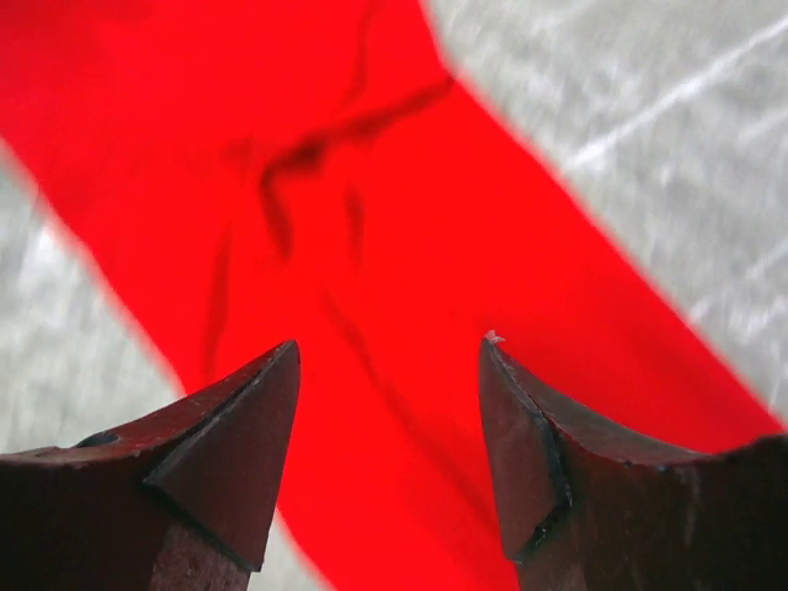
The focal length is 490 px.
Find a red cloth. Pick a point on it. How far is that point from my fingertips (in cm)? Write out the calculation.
Where the fingertips would meet: at (386, 353), depth ≈ 14.9 cm
Red cloth: at (272, 171), depth ≈ 27.8 cm
Ahead = object depth − fingertip depth = 27.8 − 14.9 = 12.9 cm
Right of the fingertips ≈ -7.0 cm
Down from the fingertips ≈ -8.8 cm
Total distance = √(ahead² + right² + down²) = √(12.9² + (-7.0)² + (-8.8)²) = 17.1 cm
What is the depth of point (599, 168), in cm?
28.6
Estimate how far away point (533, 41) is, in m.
0.283
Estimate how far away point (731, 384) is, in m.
0.281
